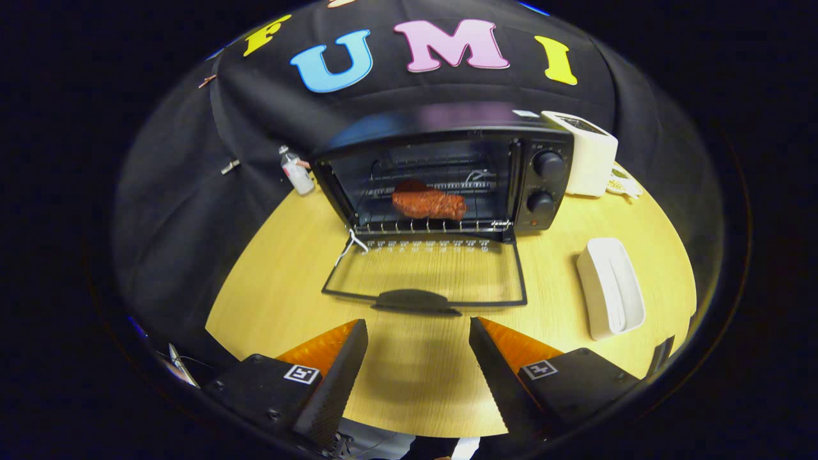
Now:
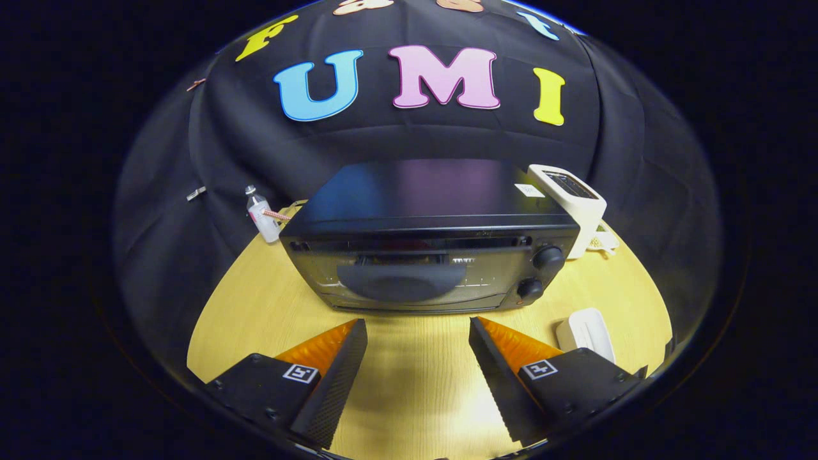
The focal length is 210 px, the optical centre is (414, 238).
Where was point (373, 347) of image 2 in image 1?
[387, 274]
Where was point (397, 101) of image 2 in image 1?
[411, 66]
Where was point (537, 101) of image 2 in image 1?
[545, 63]
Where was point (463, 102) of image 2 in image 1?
[474, 64]
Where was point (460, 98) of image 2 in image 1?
[470, 61]
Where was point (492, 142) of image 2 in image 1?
[511, 97]
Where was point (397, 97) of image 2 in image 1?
[410, 63]
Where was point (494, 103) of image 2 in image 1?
[504, 64]
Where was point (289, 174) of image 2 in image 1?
[319, 137]
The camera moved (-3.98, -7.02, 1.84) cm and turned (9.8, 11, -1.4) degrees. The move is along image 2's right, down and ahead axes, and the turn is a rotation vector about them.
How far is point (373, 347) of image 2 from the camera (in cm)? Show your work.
Match in image 1: (387, 274)
Lens distortion: too large to triangulate
Estimated depth ≈ 25.7 cm
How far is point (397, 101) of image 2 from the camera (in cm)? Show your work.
Match in image 1: (411, 66)
Lens distortion: too large to triangulate
Estimated depth ≈ 55.7 cm
